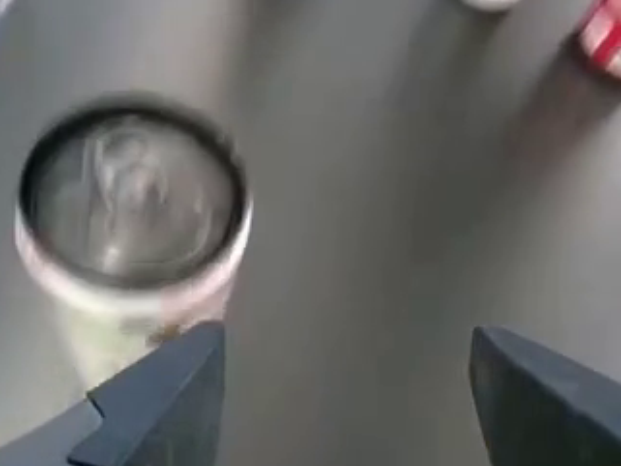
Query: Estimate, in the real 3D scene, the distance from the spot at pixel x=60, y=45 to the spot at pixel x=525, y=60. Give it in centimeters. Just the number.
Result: 30.5
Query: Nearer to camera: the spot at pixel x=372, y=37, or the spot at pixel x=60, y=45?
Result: spot at pixel x=60, y=45
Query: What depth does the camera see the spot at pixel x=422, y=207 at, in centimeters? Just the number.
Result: 36.4
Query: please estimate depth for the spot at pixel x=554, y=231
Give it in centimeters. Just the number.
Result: 37.7
